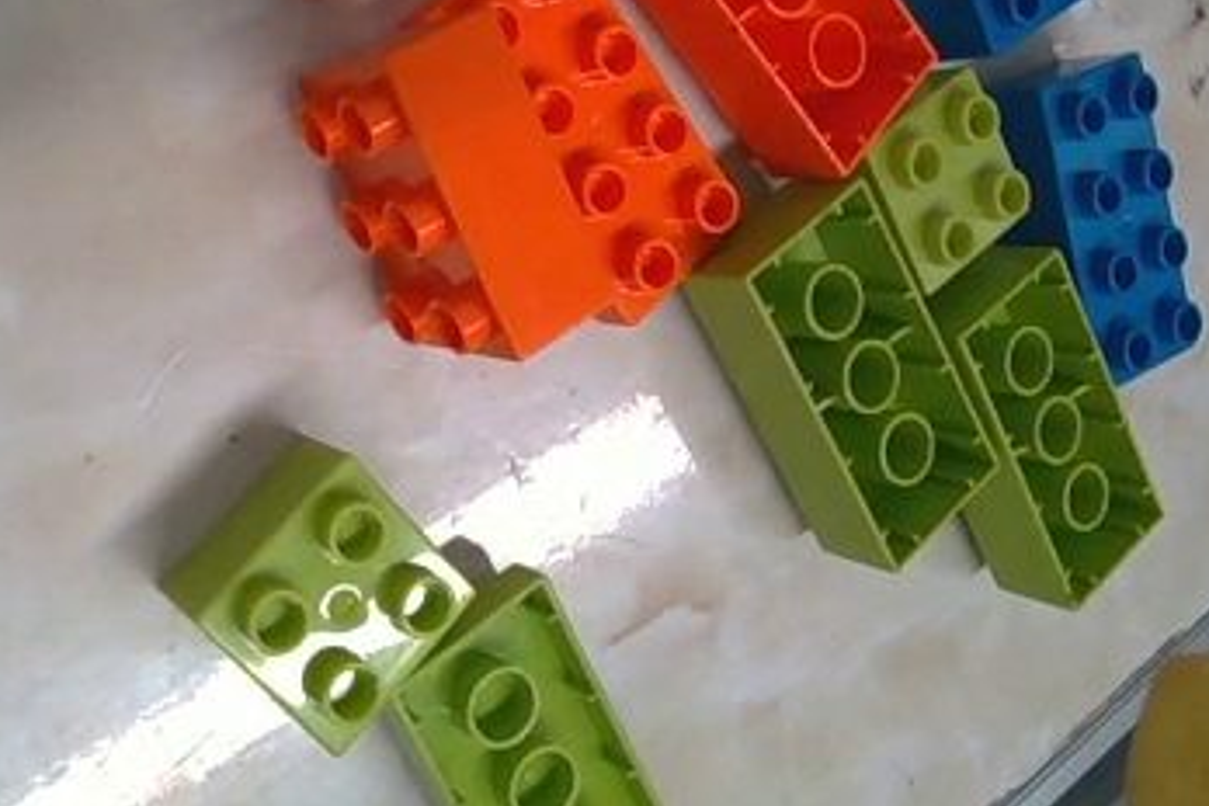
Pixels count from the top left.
### If the left and right halves of the photo were swapped, would the square green lego located at (317, 585) end up in the left half?
no

### Which side edge, right or left, could the square green lego located at (317, 585) reach only after the longer sideways trip?
right

